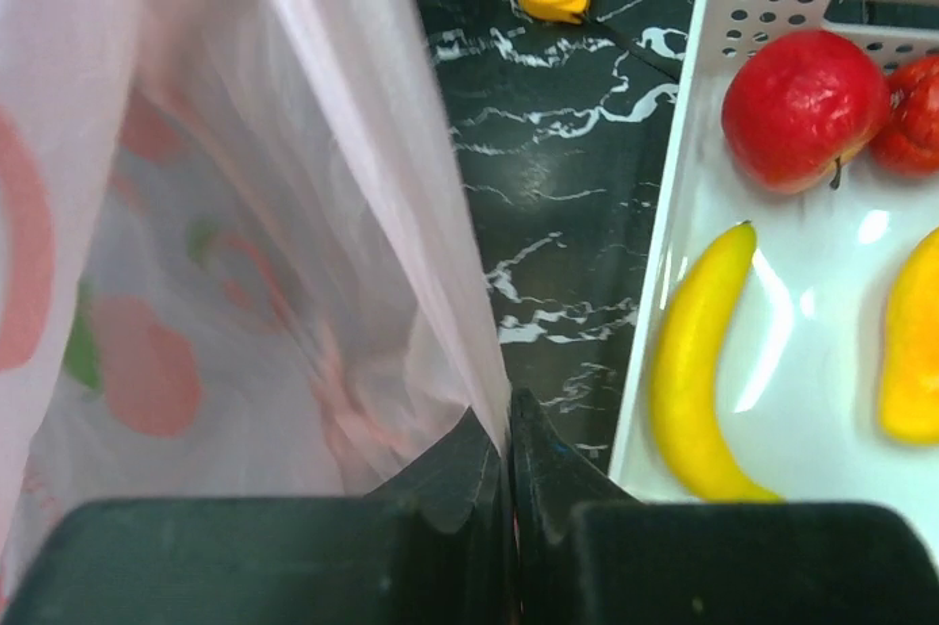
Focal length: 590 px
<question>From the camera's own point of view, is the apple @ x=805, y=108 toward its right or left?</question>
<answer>right</answer>
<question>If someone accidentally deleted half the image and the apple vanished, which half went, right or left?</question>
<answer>right</answer>
